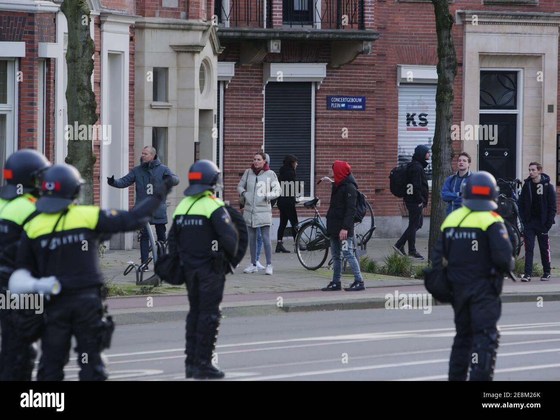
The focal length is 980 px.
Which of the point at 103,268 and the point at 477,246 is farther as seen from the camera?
the point at 103,268

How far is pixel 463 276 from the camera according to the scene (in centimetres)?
731

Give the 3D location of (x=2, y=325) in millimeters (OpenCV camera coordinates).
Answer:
(-2033, 846, 7188)

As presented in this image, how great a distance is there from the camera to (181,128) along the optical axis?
19454 mm

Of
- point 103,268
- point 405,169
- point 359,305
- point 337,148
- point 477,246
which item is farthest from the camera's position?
point 337,148

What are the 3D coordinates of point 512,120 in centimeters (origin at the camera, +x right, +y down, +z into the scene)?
(560, -215, 2362)

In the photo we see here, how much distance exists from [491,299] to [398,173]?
1151 cm

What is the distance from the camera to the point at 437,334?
1076cm

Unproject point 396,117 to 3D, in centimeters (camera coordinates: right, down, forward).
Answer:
(269, -213, 2253)

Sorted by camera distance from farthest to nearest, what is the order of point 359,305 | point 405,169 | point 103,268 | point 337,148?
point 337,148, point 405,169, point 103,268, point 359,305

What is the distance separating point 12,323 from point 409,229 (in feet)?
39.8

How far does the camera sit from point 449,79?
635 inches

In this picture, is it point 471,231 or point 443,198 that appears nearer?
point 471,231

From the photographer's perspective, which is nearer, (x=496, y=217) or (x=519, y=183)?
(x=496, y=217)

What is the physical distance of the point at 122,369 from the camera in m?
8.64

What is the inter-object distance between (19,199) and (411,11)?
1649cm

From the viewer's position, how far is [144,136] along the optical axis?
19173 mm

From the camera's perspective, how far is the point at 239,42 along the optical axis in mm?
21141

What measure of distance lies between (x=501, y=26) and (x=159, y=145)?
28.9 feet

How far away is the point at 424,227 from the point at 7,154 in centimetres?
1038

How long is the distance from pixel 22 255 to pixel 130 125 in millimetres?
12681

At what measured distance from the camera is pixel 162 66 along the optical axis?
1924 cm

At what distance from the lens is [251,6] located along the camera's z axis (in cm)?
2113
